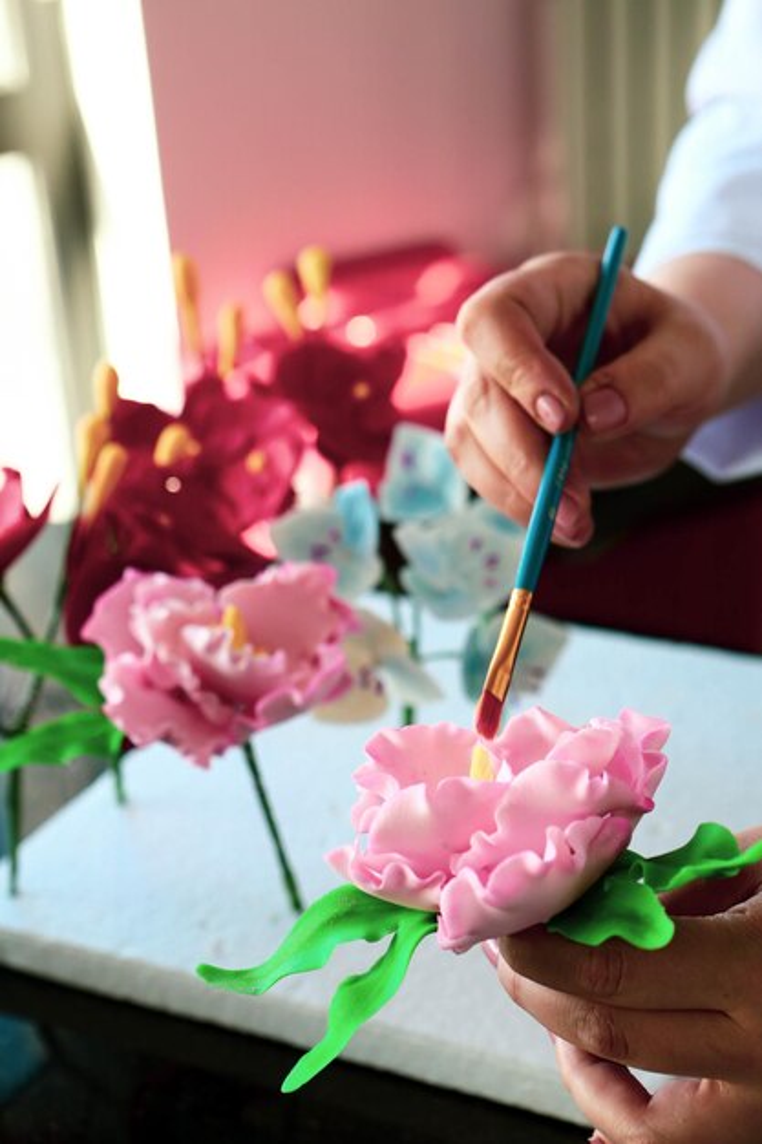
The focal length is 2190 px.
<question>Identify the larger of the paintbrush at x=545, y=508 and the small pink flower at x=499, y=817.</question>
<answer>paintbrush</answer>
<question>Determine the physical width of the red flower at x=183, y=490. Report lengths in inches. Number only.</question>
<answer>4.7</answer>
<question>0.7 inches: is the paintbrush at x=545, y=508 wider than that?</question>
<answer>No</answer>
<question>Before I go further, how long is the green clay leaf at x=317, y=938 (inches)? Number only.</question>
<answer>2.4</answer>
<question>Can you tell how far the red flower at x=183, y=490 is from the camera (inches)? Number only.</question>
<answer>33.9</answer>
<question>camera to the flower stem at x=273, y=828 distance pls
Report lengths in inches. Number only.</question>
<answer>32.5</answer>
